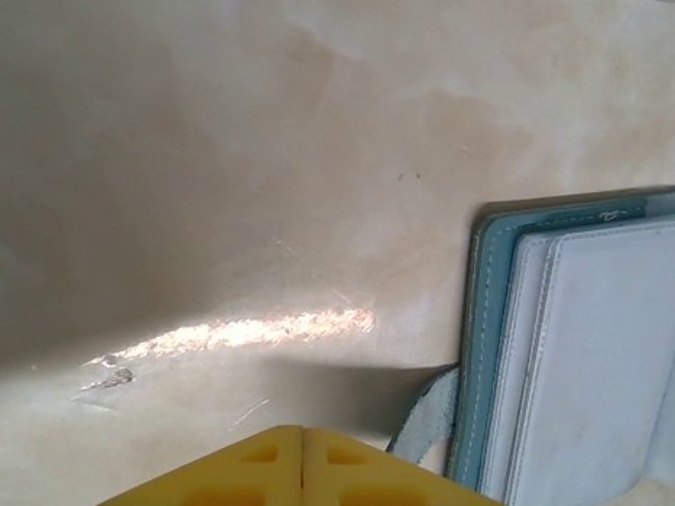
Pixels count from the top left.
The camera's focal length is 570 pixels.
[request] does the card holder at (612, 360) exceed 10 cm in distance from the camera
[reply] yes
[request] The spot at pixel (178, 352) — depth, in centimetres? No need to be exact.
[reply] 11
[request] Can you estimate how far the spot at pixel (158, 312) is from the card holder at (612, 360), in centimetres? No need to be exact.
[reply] 13
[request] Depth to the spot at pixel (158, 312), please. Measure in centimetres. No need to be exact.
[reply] 11
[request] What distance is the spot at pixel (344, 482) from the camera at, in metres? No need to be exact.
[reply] 0.07
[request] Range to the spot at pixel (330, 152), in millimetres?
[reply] 116
